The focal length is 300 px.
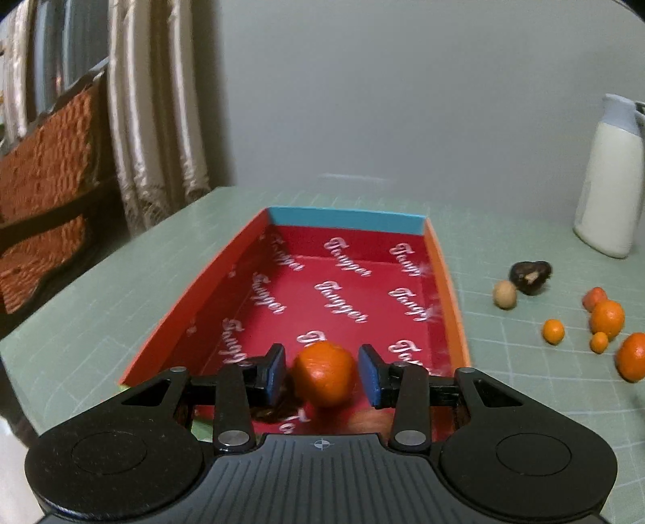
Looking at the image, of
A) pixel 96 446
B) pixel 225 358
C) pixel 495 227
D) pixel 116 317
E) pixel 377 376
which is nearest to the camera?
pixel 96 446

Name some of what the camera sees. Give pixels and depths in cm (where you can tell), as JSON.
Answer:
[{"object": "wicker chair", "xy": [44, 161]}, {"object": "red box", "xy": [242, 258], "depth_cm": 26.1}, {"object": "orange", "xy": [324, 373], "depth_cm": 15.7}, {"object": "dark fruit", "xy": [278, 407]}]

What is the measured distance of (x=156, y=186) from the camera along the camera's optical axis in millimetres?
555

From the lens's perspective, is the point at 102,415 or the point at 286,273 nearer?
the point at 102,415

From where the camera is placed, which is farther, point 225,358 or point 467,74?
point 467,74

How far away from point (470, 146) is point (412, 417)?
0.530 meters

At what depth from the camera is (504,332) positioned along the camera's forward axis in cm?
22.3

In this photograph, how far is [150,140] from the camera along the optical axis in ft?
1.680

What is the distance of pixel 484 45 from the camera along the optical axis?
1.130 feet

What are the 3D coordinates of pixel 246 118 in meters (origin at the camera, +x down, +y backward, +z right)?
(-0.345, -0.572, -0.164)

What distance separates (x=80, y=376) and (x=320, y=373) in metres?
0.203

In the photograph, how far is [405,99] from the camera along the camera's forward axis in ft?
1.490

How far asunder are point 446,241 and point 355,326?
0.205 m

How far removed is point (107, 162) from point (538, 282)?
87.5 centimetres

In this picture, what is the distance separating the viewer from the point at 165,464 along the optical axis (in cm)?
4.7

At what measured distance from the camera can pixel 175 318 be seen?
0.557 feet

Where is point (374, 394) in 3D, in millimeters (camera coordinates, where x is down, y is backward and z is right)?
(41, -101, 19)

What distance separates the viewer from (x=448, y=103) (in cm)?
43.0
